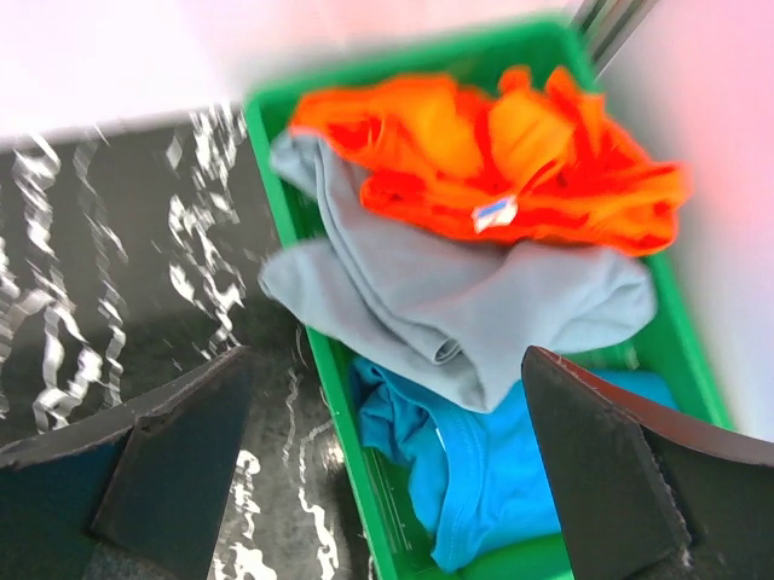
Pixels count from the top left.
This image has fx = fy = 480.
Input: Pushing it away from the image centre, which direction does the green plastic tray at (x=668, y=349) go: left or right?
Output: Right.
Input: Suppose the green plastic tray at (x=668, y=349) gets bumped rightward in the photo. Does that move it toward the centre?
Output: No.
